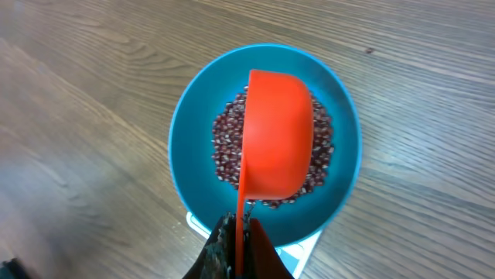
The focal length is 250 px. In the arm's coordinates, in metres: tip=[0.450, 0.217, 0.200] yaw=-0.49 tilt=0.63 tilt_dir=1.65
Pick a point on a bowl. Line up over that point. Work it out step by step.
Bowl: pixel (291, 222)
Going straight down, the gripper lands at: (306, 188)
Gap right in the picture ≈ -0.010 m
Gap up in the picture ≈ -0.027 m
Picture right, in the arm's axes = (cos(yaw), sin(yaw)) = (cos(-0.49), sin(-0.49)) = (0.882, -0.471)
Picture up, in the arm's axes = (-sin(yaw), cos(yaw)) = (0.471, 0.882)
Move = gap right × picture right + gap up × picture up = -0.010 × (0.882, -0.471) + (-0.027) × (0.471, 0.882) = (-0.022, -0.019) m
New position = tip + move = (0.450, 0.217) + (-0.022, -0.019) = (0.428, 0.198) m
Length of the move = √((-0.022)² + (-0.019)²) = 0.029 m
Already lined up (within 0.02 m)? 0.029 ≥ 0.02, so no
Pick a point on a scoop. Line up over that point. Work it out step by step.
Scoop: pixel (277, 136)
Going straight down, the gripper lands at: (306, 188)
Gap right in the picture ≈ 0.012 m, ignoring height (the point only appears left of the landing spot because of the viewpoint)
Gap up in the picture ≈ 0.036 m
Picture right, in the arm's axes = (cos(yaw), sin(yaw)) = (cos(-0.49), sin(-0.49)) = (0.882, -0.471)
Picture up, in the arm's axes = (-sin(yaw), cos(yaw)) = (0.471, 0.882)
Move = gap right × picture right + gap up × picture up = 0.012 × (0.882, -0.471) + 0.036 × (0.471, 0.882) = (0.028, 0.026) m
New position = tip + move = (0.450, 0.217) + (0.028, 0.026) = (0.478, 0.243) m
Length of the move = √(0.028² + 0.026²) = 0.038 m
Already lined up (within 0.02 m)? 0.038 ≥ 0.02, so no
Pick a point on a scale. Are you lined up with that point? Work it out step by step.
Scale: pixel (295, 253)
Going straight down, the gripper lands at: (306, 188)
Gap right in the picture ≈ -0.017 m
Gap up in the picture ≈ -0.070 m
Picture right, in the arm's axes = (cos(yaw), sin(yaw)) = (cos(-0.49), sin(-0.49)) = (0.882, -0.471)
Picture up, in the arm's axes = (-sin(yaw), cos(yaw)) = (0.471, 0.882)
Move = gap right × picture right + gap up × picture up = -0.017 × (0.882, -0.471) + (-0.070) × (0.471, 0.882) = (-0.048, -0.054) m
New position = tip + move = (0.450, 0.217) + (-0.048, -0.054) = (0.402, 0.163) m
Length of the move = √((-0.048)² + (-0.054)²) = 0.072 m
Lined up (within 0.02 m)? 0.072 ≥ 0.02, so no
